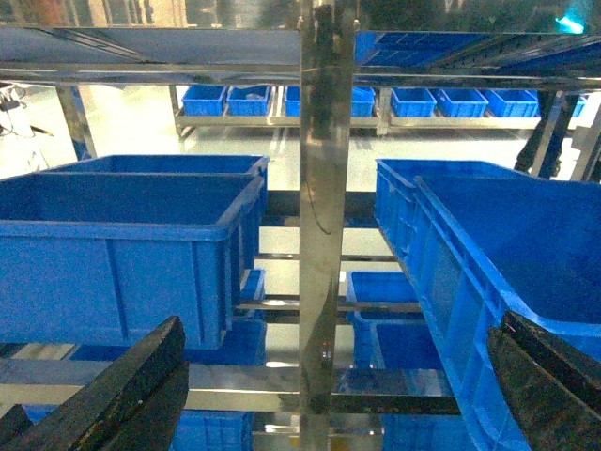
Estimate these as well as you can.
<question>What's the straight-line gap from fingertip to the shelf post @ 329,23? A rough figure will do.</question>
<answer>approx 9 in</answer>
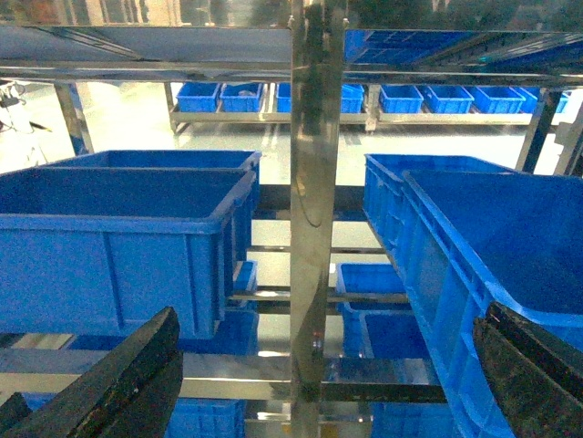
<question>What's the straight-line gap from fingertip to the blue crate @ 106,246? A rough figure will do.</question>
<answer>approx 16 in</answer>
